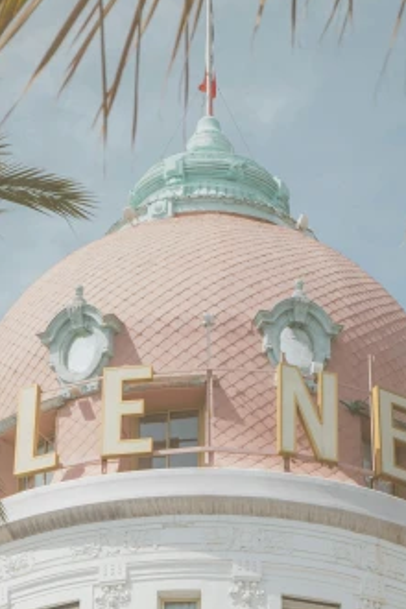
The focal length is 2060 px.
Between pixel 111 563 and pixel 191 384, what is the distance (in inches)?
166

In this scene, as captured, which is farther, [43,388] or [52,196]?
[43,388]

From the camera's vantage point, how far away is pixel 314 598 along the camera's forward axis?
4127cm

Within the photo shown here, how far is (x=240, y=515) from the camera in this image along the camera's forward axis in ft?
136

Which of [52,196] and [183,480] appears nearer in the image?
[52,196]

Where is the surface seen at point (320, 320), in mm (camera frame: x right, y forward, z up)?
(2519, 44360, -338)

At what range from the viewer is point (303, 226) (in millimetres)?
50876

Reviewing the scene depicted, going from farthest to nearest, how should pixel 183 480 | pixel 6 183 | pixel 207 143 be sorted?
pixel 207 143 → pixel 183 480 → pixel 6 183

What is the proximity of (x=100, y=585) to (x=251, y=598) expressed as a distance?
3045 millimetres

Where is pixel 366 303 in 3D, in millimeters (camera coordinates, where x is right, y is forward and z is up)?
(3684, 46545, 20)

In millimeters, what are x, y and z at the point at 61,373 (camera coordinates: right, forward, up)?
(-3007, 43985, -1475)

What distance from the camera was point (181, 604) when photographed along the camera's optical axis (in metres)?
41.3

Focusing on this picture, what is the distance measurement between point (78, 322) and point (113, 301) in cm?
111

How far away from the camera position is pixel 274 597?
41036 mm

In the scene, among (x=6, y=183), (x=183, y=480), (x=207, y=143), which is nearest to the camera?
(x=6, y=183)

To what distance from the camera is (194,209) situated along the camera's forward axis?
49795 millimetres

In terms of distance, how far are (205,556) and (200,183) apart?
1245 centimetres

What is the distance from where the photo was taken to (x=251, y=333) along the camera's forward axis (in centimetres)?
4403

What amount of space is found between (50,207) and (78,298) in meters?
23.0

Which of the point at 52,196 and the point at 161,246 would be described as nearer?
the point at 52,196

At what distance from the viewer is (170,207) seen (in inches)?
1962

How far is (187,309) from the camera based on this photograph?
145 feet

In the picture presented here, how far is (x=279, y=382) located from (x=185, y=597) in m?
4.74
